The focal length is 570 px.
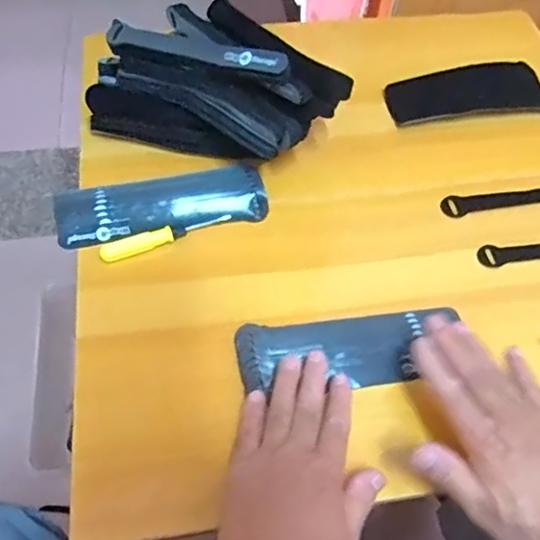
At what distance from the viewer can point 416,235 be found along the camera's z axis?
22.79 inches

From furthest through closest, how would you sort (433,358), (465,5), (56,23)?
(56,23) > (465,5) > (433,358)

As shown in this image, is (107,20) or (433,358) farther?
(107,20)

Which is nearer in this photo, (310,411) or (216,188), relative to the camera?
(310,411)

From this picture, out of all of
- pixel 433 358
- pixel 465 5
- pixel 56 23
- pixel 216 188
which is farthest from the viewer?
pixel 56 23

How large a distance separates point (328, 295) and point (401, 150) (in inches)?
8.64

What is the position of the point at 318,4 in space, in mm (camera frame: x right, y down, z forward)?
(79, -434, 927)

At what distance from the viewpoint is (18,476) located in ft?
2.549

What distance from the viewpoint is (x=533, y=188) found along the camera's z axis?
0.615 m

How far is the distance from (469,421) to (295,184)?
300 millimetres

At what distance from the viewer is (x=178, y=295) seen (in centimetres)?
51.6

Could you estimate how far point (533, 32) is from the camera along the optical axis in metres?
0.747

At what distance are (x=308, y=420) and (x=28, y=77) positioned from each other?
150.0 centimetres

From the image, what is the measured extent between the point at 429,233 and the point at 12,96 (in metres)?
1.384

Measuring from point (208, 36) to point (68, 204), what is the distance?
0.726ft

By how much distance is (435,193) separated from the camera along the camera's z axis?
0.601 metres

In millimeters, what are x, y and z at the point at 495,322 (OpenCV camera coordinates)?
(212, 49, 537)

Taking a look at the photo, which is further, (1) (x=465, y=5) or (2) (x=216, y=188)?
(1) (x=465, y=5)

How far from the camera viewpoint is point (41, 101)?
155.2cm

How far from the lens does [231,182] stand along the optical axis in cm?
57.4

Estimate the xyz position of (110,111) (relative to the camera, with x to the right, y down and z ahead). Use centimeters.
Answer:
(-17.0, -16.9, 60.6)

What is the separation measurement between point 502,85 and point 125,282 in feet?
1.701

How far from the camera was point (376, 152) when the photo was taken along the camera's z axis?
25.10 inches
